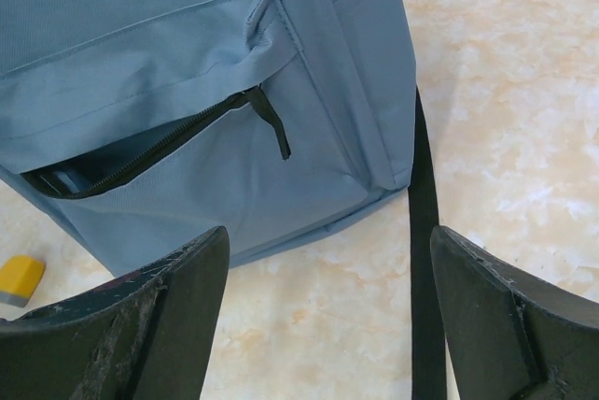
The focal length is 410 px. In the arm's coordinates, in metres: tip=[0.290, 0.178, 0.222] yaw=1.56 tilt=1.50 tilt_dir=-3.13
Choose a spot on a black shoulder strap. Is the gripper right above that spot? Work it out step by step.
Black shoulder strap: at (429, 381)
Spot straight below the gripper: (405, 357)
Gap right in the picture ≈ 0.016 m
Gap up in the picture ≈ -0.018 m
Picture right, in the arm's axes = (cos(yaw), sin(yaw)) = (cos(1.56), sin(1.56)) = (0.011, 1.000)
Picture up, in the arm's axes = (-sin(yaw), cos(yaw)) = (-1.000, 0.011)
Move = gap right × picture right + gap up × picture up = 0.016 × (0.011, 1.000) + (-0.018) × (-1.000, 0.011) = (0.018, 0.016) m
Goal = tip + move = (0.290, 0.178) + (0.018, 0.016) = (0.308, 0.194) m
Length of the move = √(0.018² + 0.016²) = 0.024 m
Lined up (within 0.02 m)? 0.024 ≥ 0.02, so no
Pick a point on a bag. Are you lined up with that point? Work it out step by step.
Bag: at (179, 91)
Spot straight below the gripper: (405, 357)
Gap right in the picture ≈ -0.114 m
Gap up in the picture ≈ 0.134 m
Picture right, in the arm's axes = (cos(yaw), sin(yaw)) = (cos(1.56), sin(1.56)) = (0.011, 1.000)
Picture up, in the arm's axes = (-sin(yaw), cos(yaw)) = (-1.000, 0.011)
Move = gap right × picture right + gap up × picture up = -0.114 × (0.011, 1.000) + 0.134 × (-1.000, 0.011) = (-0.135, -0.113) m
Goal = tip + move = (0.290, 0.178) + (-0.135, -0.113) = (0.155, 0.065) m
Length of the move = √((-0.135)² + (-0.113)²) = 0.176 m
Lined up (within 0.02 m)? 0.176 ≥ 0.02, so no
